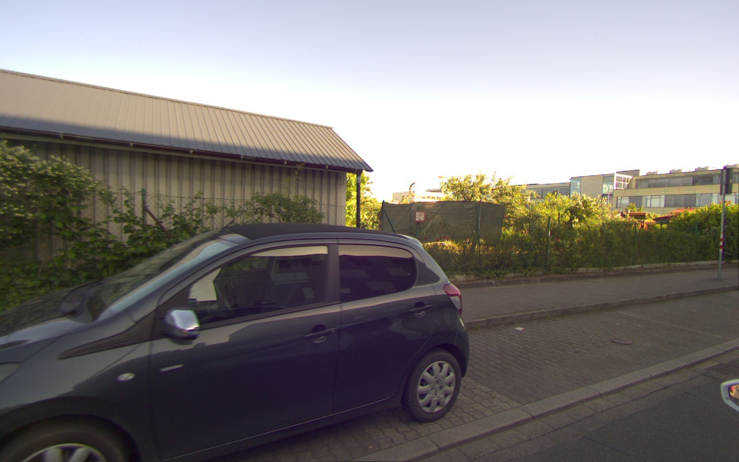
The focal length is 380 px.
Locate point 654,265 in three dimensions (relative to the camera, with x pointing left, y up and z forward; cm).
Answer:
(-936, -102, 1259)

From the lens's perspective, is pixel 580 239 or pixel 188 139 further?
pixel 580 239

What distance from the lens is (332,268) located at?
2.57m

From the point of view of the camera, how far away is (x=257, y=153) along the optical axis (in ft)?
20.9

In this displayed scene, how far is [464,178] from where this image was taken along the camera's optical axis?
12.7m

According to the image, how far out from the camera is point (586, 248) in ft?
34.8

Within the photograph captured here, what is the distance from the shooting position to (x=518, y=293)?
7330 mm

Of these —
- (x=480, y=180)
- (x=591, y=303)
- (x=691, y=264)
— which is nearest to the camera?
(x=591, y=303)

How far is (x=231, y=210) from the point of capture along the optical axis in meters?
5.79

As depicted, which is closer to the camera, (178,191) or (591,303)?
(178,191)

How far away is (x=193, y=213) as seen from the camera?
629cm

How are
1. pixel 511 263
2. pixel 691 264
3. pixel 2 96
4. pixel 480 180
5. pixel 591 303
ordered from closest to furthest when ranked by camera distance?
pixel 2 96 → pixel 591 303 → pixel 511 263 → pixel 480 180 → pixel 691 264

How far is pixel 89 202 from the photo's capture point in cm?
561

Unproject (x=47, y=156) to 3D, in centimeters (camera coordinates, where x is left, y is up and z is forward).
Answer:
(456, 104, 532)

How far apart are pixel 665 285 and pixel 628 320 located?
13.1ft

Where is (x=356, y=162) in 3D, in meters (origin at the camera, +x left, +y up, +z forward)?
(0.30, 1.34, 7.42)

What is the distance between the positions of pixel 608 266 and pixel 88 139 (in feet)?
41.5

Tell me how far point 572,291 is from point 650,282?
3.44 meters

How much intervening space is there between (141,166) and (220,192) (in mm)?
1219

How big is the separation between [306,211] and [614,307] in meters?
6.07

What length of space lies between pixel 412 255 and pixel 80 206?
4.60 m

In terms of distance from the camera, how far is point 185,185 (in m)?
6.24

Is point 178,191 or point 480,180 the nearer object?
point 178,191
